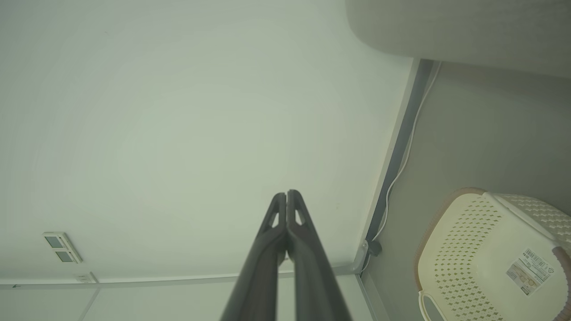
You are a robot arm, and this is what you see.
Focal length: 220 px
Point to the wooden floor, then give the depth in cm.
I don't see any wooden floor in this image.
